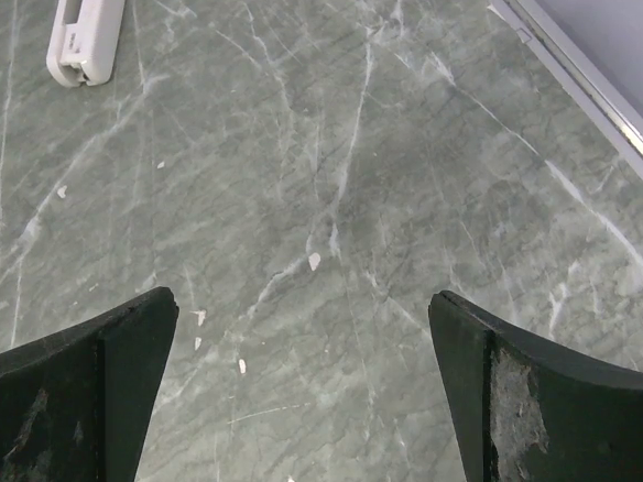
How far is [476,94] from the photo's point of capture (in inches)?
11.37

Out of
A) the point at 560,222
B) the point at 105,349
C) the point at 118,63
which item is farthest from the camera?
the point at 118,63

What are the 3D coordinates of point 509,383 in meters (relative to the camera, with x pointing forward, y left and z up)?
(0.089, -0.039, -0.029)

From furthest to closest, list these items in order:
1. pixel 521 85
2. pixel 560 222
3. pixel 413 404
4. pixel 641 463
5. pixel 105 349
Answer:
pixel 521 85 > pixel 560 222 > pixel 413 404 > pixel 105 349 > pixel 641 463

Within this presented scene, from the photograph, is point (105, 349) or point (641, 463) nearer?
point (641, 463)

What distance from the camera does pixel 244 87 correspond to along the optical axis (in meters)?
0.32

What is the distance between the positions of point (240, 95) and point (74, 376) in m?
0.26

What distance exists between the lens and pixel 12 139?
13.11 inches

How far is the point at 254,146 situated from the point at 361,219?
92 millimetres

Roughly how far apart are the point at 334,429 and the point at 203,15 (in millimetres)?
322

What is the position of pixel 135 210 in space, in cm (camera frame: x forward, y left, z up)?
(29.6, 12.7, 2.1)

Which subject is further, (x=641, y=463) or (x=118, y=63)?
(x=118, y=63)

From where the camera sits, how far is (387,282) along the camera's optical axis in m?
0.26

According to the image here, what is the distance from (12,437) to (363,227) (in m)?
0.22

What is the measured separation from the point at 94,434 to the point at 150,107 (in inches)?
11.06

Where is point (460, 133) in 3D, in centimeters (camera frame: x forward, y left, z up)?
(28.1, -9.0, 6.9)

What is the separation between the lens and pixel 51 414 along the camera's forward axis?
0.08 metres

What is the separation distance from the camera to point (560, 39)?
30.4 centimetres

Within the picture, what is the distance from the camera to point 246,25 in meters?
0.34

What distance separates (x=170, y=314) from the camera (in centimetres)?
14.8

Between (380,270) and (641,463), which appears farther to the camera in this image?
(380,270)

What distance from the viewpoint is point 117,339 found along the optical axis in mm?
107

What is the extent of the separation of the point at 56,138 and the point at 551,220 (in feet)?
1.15
